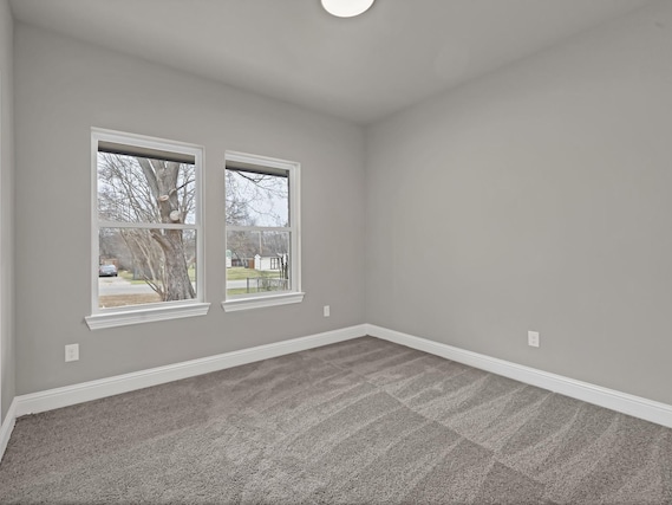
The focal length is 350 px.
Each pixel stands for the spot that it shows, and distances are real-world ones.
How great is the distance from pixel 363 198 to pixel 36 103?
128 inches

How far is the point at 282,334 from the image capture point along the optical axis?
374 cm

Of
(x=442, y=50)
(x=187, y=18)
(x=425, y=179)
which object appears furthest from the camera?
(x=425, y=179)

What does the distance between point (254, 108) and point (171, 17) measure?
1.19 metres

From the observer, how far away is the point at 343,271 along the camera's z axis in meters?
4.31

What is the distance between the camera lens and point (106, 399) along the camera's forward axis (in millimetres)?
2600

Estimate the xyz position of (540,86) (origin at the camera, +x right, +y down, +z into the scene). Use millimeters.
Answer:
(1634, -1328, 2916)

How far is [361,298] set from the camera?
178 inches

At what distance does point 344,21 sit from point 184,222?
207 cm

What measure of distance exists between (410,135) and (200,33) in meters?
2.33

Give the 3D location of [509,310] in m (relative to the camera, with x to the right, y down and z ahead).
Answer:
(1.51, 0.51, 3.16)

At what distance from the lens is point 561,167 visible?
2.81 m

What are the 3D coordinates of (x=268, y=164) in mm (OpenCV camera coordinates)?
(-720, -926, 3713)

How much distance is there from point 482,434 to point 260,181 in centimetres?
294

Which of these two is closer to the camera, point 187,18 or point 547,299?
point 187,18

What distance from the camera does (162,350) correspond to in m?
2.94

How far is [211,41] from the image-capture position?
8.64 feet

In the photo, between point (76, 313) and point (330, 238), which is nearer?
point (76, 313)

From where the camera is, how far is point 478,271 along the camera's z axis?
3371mm

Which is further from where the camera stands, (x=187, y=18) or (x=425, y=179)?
(x=425, y=179)

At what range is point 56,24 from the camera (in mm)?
2361

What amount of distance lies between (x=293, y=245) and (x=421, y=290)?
1.49 m

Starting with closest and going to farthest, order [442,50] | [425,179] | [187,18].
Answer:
[187,18] < [442,50] < [425,179]
